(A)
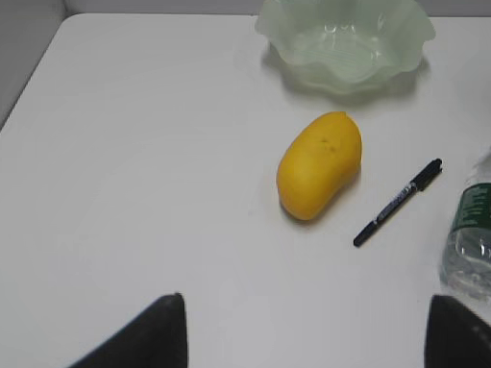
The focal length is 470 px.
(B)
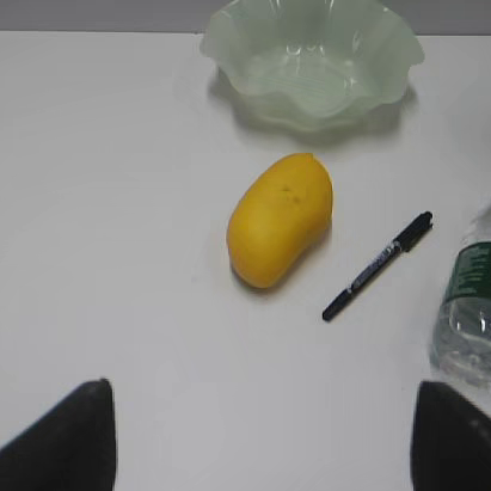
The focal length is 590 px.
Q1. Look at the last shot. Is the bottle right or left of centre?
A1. right

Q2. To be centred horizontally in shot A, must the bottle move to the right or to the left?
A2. left

